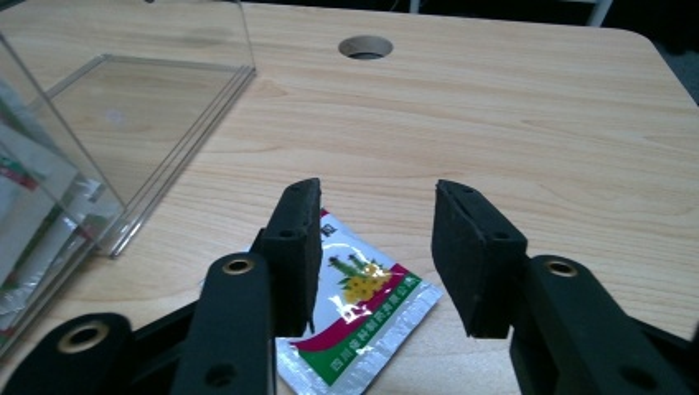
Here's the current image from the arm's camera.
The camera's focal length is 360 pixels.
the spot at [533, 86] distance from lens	27.7 cm
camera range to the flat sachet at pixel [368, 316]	14.9 cm
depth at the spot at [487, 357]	14.4 cm
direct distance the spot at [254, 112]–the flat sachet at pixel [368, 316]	17.5 cm
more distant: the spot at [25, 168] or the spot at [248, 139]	The spot at [248, 139]
